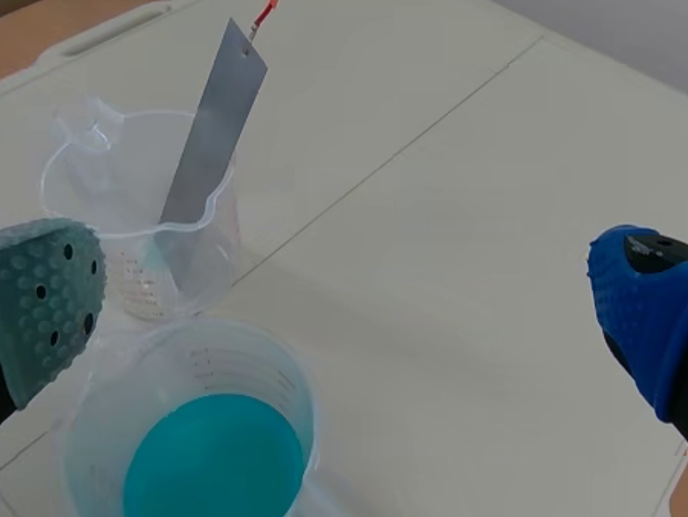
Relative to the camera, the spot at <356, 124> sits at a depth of 451 mm.
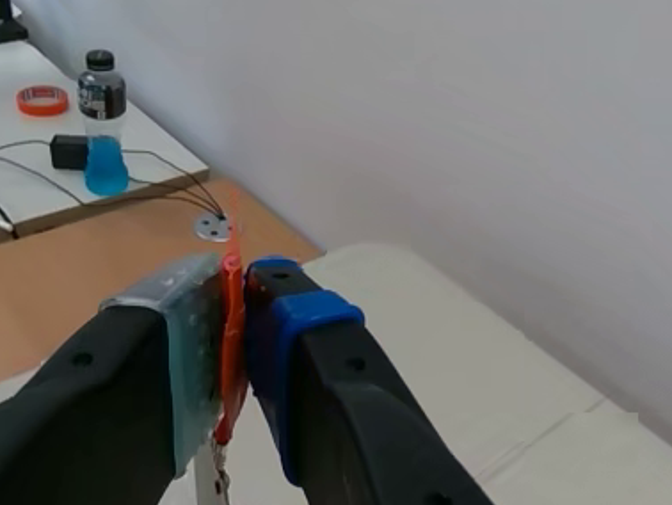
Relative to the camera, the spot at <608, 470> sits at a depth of 546 mm.
